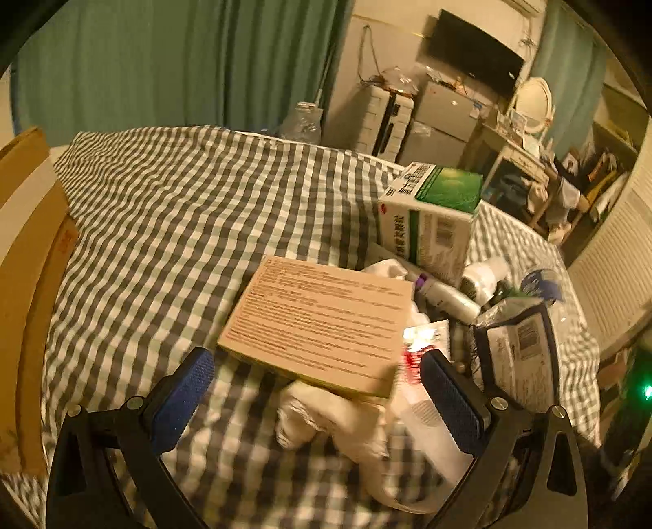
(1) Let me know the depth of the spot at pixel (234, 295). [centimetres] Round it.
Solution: approximately 18 centimetres
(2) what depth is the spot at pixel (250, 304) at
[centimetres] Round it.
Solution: approximately 15 centimetres
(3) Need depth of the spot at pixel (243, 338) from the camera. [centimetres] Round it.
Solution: approximately 13 centimetres
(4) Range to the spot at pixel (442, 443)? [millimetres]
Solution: approximately 133 millimetres
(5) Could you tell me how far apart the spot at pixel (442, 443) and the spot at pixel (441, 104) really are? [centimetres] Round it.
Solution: approximately 159 centimetres
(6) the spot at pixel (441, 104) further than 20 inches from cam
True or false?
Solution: true
